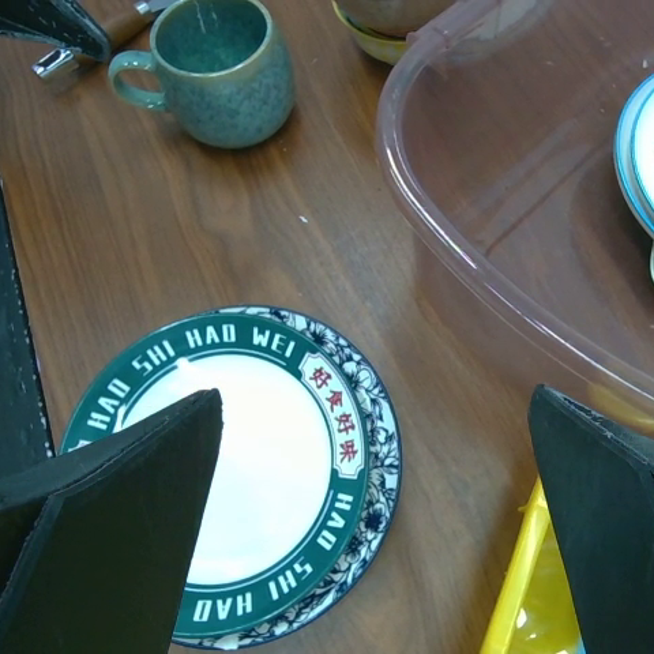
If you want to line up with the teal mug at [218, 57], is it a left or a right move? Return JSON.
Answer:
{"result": "left"}
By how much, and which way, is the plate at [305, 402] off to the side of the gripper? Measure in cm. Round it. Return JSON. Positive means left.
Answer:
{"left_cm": 5}
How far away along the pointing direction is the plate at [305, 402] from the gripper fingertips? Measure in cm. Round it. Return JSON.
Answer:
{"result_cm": 11}
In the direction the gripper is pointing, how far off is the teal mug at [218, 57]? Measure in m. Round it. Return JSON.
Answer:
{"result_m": 0.41}
